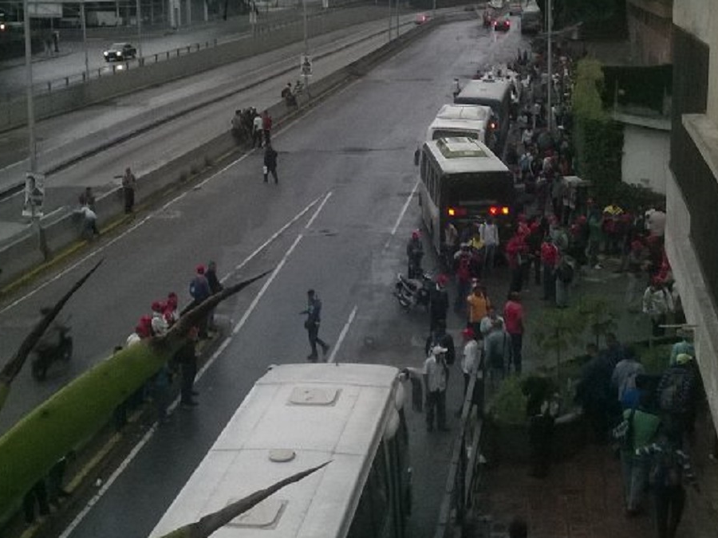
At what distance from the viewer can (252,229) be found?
32196 mm

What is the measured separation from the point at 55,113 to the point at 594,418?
44.7 meters

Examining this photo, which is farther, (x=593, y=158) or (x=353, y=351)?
(x=593, y=158)

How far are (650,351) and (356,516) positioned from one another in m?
7.68

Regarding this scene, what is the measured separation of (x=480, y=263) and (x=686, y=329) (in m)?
9.56

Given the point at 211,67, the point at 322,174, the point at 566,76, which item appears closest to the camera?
the point at 322,174

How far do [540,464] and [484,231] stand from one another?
12.5 m

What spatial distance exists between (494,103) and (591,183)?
11589mm

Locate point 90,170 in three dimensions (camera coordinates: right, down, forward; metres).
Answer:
(-8.88, -3.27, 42.92)

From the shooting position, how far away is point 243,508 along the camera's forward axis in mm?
3097

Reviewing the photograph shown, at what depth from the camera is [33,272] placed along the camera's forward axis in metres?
27.5

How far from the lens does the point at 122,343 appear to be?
21917 mm

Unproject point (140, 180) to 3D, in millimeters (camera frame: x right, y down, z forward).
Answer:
(-6154, -2489, 36476)

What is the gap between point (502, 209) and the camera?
90.5 feet

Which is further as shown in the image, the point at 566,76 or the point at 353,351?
the point at 566,76

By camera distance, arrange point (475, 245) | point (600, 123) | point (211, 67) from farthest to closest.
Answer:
point (211, 67), point (600, 123), point (475, 245)

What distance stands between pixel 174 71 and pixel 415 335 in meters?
52.1

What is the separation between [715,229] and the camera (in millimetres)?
12650

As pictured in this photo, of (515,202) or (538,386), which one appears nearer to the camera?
(538,386)

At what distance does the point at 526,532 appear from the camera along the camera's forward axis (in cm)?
1129

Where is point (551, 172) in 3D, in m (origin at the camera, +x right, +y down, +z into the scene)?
(4.95, -2.48, 33.45)

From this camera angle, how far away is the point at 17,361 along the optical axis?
3.14 metres

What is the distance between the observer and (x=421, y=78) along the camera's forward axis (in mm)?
71285
